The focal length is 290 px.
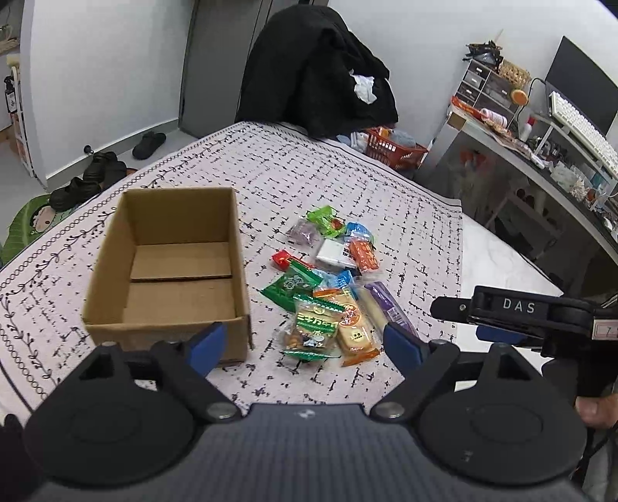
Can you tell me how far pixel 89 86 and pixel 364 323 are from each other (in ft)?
4.776

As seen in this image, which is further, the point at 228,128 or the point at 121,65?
the point at 121,65

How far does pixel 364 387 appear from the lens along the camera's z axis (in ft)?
0.994

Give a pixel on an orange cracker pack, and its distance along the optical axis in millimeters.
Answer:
(353, 328), 326 millimeters

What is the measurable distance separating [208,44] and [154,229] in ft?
4.569

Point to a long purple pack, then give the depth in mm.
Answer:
[384, 305], 356 mm

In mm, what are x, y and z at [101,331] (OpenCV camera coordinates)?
(-175, 63, 193)

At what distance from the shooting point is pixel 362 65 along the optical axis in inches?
29.14

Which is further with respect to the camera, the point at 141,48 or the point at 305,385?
the point at 141,48

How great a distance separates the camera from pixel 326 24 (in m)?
0.541

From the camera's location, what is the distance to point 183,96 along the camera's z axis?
142.4cm

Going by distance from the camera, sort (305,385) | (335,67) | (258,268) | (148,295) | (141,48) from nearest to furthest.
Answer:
(305,385), (148,295), (258,268), (335,67), (141,48)

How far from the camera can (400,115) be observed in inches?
38.98

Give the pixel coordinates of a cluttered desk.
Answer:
(541, 155)

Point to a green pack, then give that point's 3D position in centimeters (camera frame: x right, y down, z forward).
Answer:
[315,324], at (1.0, 7.2, 30.3)

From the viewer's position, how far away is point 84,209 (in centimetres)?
37.6

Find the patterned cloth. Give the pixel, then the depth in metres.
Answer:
(348, 185), 0.599 metres

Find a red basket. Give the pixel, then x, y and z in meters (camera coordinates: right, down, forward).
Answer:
[390,149], at (0.224, -0.289, 0.702)

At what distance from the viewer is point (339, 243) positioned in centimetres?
43.8

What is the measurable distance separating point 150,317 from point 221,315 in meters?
0.090

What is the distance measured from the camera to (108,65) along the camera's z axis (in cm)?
86.2

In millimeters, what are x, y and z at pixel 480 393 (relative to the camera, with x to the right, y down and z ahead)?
(45, 35, 58)

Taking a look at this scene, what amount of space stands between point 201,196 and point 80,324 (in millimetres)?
233
